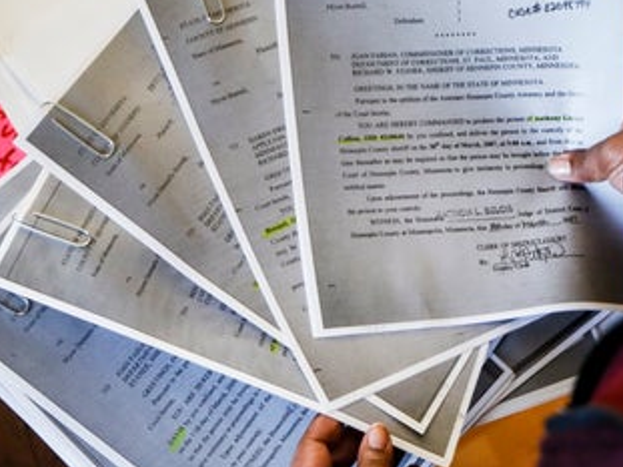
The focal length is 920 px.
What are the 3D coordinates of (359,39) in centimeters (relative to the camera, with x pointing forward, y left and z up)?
(66, -3, 14)

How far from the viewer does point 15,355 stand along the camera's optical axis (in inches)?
25.8

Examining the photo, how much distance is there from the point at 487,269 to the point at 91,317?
277 mm

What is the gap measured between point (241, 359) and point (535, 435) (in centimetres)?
32

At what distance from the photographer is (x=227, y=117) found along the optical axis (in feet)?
2.16

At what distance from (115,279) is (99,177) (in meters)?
0.07

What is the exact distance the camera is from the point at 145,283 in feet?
2.14

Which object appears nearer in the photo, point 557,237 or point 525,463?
point 557,237

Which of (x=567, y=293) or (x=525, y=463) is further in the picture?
(x=525, y=463)

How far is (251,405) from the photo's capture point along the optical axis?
70cm

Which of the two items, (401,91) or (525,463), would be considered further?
(525,463)

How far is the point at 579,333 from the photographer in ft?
2.32

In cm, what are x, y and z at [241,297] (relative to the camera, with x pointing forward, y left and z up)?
(65, 5, -4)

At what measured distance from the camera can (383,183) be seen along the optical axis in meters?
0.65

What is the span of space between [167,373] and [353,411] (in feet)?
0.45

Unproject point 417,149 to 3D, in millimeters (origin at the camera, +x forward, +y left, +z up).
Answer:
(659, -76, 60)

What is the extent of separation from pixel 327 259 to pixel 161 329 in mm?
125

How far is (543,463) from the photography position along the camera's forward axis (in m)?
0.50

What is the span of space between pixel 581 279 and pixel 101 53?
0.38 m

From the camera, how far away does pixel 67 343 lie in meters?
0.66

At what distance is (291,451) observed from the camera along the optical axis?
70 centimetres
